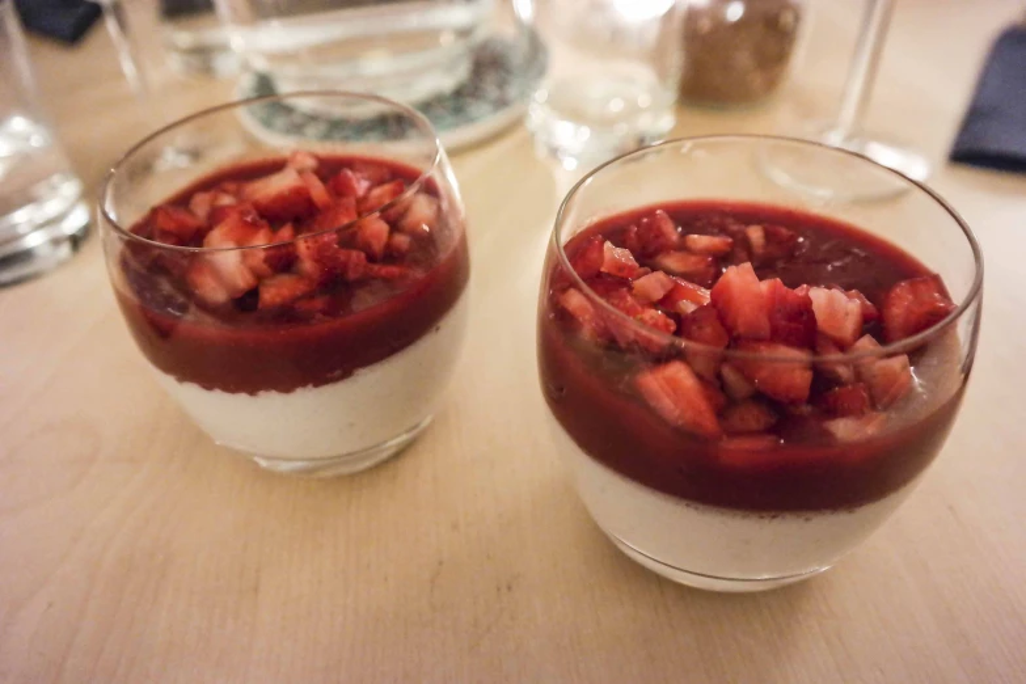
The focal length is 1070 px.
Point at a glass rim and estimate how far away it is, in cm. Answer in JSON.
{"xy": [747, 354], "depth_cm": 18.7}
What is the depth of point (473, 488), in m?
0.270
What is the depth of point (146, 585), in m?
0.249
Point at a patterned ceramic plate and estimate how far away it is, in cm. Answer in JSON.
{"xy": [444, 112], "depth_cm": 42.9}
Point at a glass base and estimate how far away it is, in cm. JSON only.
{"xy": [708, 579], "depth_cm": 22.8}
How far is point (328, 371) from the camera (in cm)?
23.9
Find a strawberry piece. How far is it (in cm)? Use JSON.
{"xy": [679, 399], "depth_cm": 19.5}
